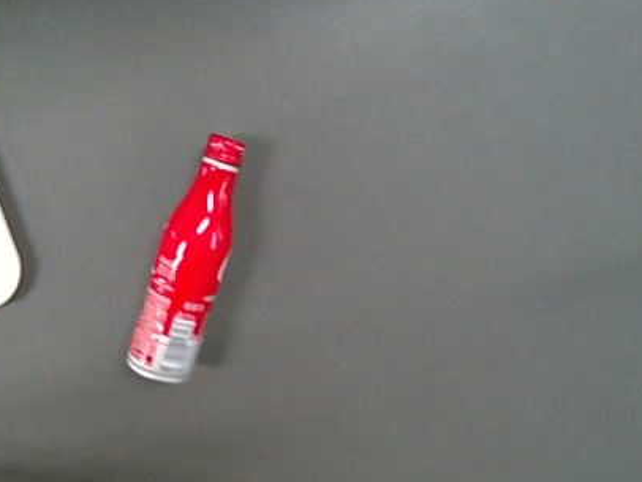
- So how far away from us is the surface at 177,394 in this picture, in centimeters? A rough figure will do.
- 49 centimeters
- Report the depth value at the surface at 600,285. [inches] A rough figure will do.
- 20 inches
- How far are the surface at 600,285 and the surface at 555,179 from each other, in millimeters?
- 95 millimeters
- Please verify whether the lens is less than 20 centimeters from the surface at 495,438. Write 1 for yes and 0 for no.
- 0
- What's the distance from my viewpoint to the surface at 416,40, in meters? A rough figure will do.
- 0.48 meters
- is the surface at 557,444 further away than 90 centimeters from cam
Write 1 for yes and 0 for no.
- 0
